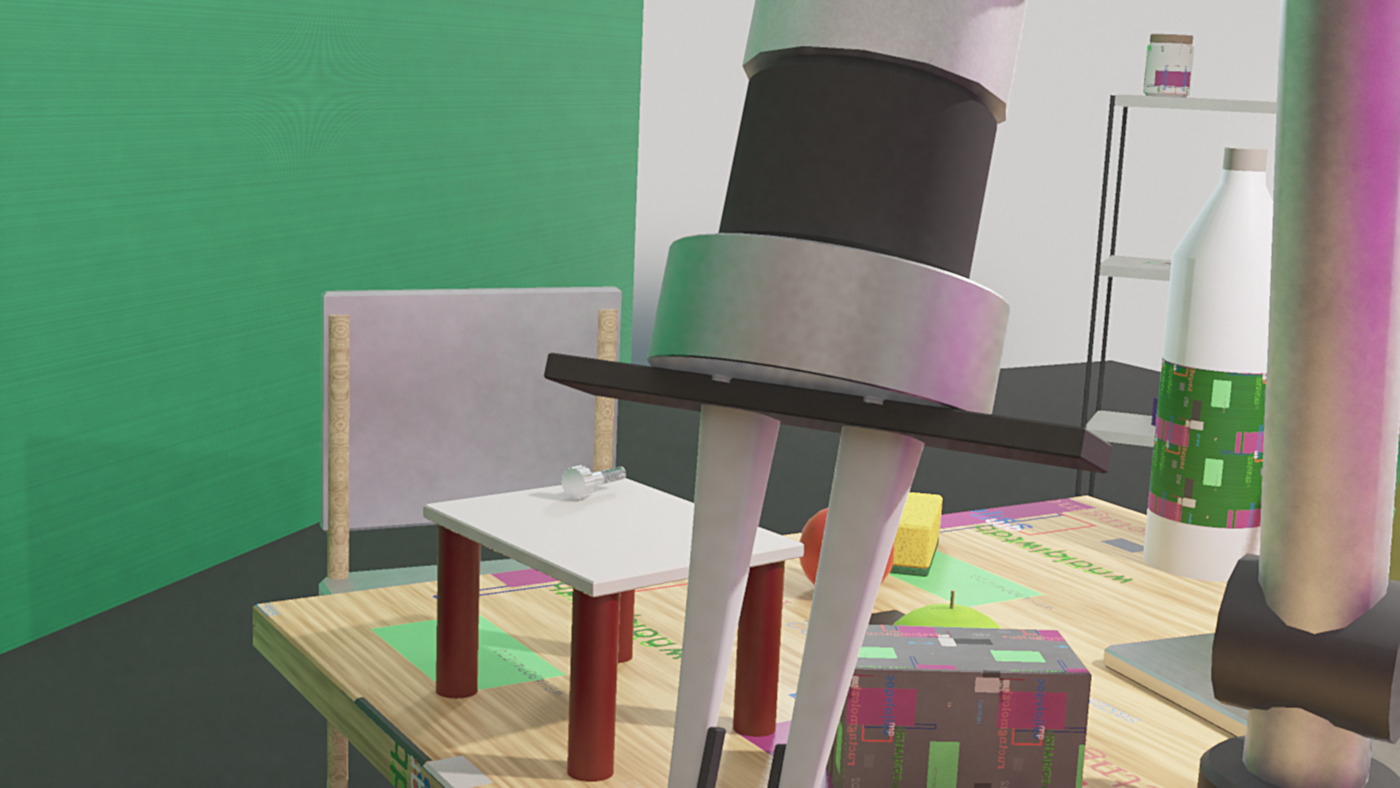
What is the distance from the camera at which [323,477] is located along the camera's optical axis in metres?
2.300

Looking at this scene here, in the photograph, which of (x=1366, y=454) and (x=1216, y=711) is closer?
(x=1366, y=454)

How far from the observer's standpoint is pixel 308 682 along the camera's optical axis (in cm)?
102.0

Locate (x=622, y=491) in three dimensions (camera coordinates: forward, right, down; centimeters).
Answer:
(100.2, -4.5, 5.7)

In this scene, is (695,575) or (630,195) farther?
(630,195)

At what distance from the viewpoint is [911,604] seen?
3.819ft

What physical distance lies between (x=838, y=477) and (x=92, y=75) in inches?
129.71

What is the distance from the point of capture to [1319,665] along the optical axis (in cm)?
77.5

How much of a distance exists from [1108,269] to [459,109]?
2348 millimetres

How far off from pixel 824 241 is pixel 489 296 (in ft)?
6.690

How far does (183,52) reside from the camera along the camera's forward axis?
3.589 meters

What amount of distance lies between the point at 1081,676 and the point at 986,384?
0.519 m

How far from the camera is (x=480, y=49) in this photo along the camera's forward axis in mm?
4786

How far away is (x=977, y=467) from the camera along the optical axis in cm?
517.4

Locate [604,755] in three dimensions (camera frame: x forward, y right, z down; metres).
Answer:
(0.857, -0.048, 0.181)

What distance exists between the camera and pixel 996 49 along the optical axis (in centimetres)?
34.4

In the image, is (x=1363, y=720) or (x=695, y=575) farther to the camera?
(x=1363, y=720)
